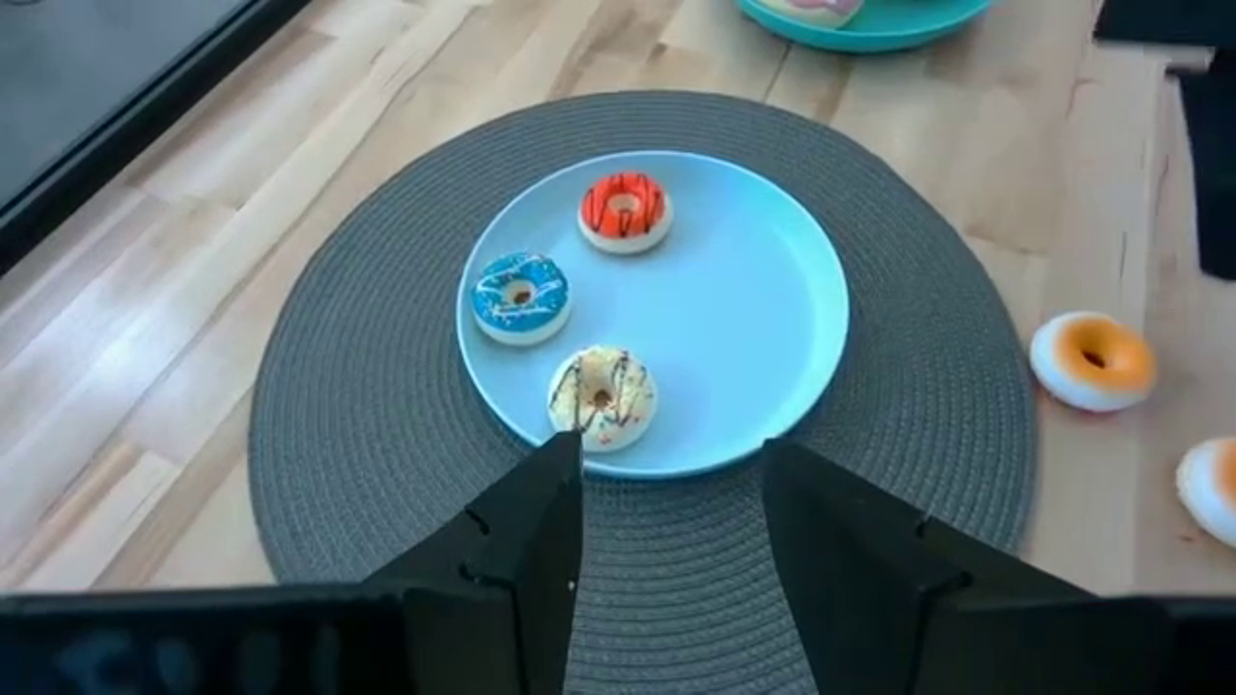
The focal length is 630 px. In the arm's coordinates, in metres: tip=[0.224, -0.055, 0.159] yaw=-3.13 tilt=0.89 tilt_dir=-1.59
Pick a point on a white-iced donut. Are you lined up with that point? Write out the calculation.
White-iced donut: at (1207, 512)
Going straight down, the gripper lands at: (638, 610)
Gap right in the image ~ 0.223 m
Gap up in the image ~ 0.033 m
Image right, in the arm's axes = (cos(yaw), sin(yaw)) = (cos(-3.13), sin(-3.13)) = (-1.000, -0.012)
Image up, in the arm's axes = (-sin(yaw), cos(yaw)) = (0.012, -1.000)
Move = gap right * image right + gap up * image up = 0.223 * (-1.000, -0.012) + 0.033 * (0.012, -1.000) = (-0.223, -0.036) m
Target = tip + move = (0.224, -0.055) + (-0.223, -0.036) = (0.001, -0.091) m
Length of the move = sqrt((-0.223)**2 + (-0.036)**2) = 0.226 m
Lined up (within 0.02 m)? 0.226 >= 0.02, so no
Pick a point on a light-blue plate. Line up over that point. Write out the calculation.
Light-blue plate: at (723, 307)
Going straight down, the gripper lands at: (638, 610)
Gap right in the image ~ 0.043 m
Gap up in the image ~ 0.139 m
Image right, in the arm's axes = (cos(yaw), sin(yaw)) = (cos(-3.13), sin(-3.13)) = (-1.000, -0.012)
Image up, in the arm's axes = (-sin(yaw), cos(yaw)) = (0.012, -1.000)
Move = gap right * image right + gap up * image up = 0.043 * (-1.000, -0.012) + 0.139 * (0.012, -1.000) = (-0.041, -0.140) m
Target = tip + move = (0.224, -0.055) + (-0.041, -0.140) = (0.183, -0.195) m
Length of the move = sqrt((-0.041)**2 + (-0.140)**2) = 0.146 m
Already lined up (within 0.02 m)? 0.146 >= 0.02, so no
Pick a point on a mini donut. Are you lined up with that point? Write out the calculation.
Mini donut: at (1092, 358)
Going straight down, the gripper lands at: (638, 610)
Gap right in the image ~ 0.203 m
Gap up in the image ~ 0.102 m
Image right, in the arm's axes = (cos(yaw), sin(yaw)) = (cos(-3.13), sin(-3.13)) = (-1.000, -0.012)
Image up, in the arm's axes = (-sin(yaw), cos(yaw)) = (0.012, -1.000)
Move = gap right * image right + gap up * image up = 0.203 * (-1.000, -0.012) + 0.102 * (0.012, -1.000) = (-0.202, -0.104) m
Target = tip + move = (0.224, -0.055) + (-0.202, -0.104) = (0.022, -0.159) m
Length of the move = sqrt((-0.202)**2 + (-0.104)**2) = 0.227 m
Lined up (within 0.02 m)? 0.227 >= 0.02, so no
